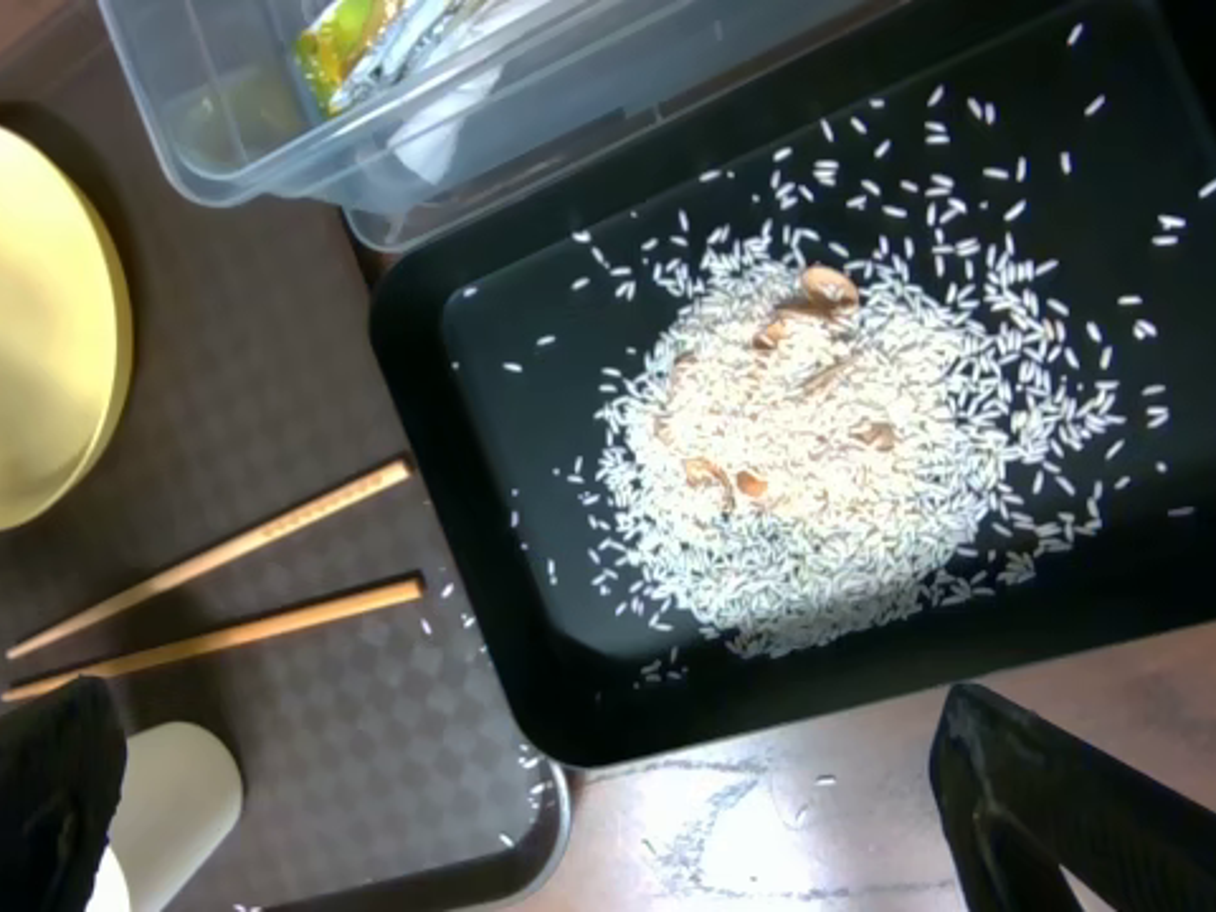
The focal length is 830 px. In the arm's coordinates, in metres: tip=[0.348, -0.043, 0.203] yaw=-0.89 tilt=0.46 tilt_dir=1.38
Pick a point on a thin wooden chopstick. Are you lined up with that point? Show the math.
Thin wooden chopstick: at (386, 477)
Where the gripper would land: (696, 504)
Error right in the picture: about -0.122 m
Error up in the picture: about 0.005 m
Picture right, in the arm's axes = (cos(yaw), sin(yaw)) = (cos(-0.89), sin(-0.89)) = (0.629, -0.777)
Picture up, in the arm's axes = (-sin(yaw), cos(yaw)) = (0.777, 0.629)
Move = error right * picture right + error up * picture up = -0.122 * (0.629, -0.777) + 0.005 * (0.777, 0.629) = (-0.073, 0.098) m
Target = tip + move = (0.348, -0.043) + (-0.073, 0.098) = (0.275, 0.055) m
Length of the move = sqrt((-0.073)^2 + 0.098^2) = 0.122 m
Lined up (within 0.02 m)? 0.122 >= 0.02, so no
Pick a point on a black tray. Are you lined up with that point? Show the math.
Black tray: at (1209, 74)
Where the gripper would land: (696, 504)
Error right in the picture: about 0.143 m
Error up in the picture: about 0.134 m
Picture right, in the arm's axes = (cos(yaw), sin(yaw)) = (cos(-0.89), sin(-0.89)) = (0.629, -0.777)
Picture up, in the arm's axes = (-sin(yaw), cos(yaw)) = (0.777, 0.629)
Move = error right * picture right + error up * picture up = 0.143 * (0.629, -0.777) + 0.134 * (0.777, 0.629) = (0.194, -0.027) m
Target = tip + move = (0.348, -0.043) + (0.194, -0.027) = (0.542, -0.070) m
Length of the move = sqrt(0.194^2 + (-0.027)^2) = 0.196 m
Lined up (within 0.02 m)? 0.196 >= 0.02, so no
